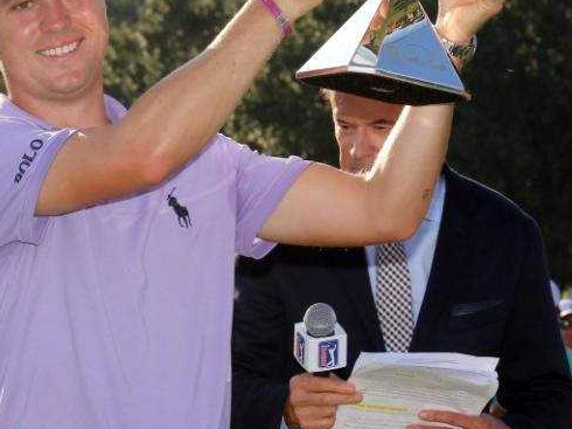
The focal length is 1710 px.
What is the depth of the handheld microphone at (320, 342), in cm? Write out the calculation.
Opposite edges: (320, 302), (320, 373)
True span across the view ≈ 16.7 cm
Apparent span = 373 - 302 = 71 px
Depth = focal length · true span / apparent span = 1710 · 16.7 / 71 = 402.2 cm
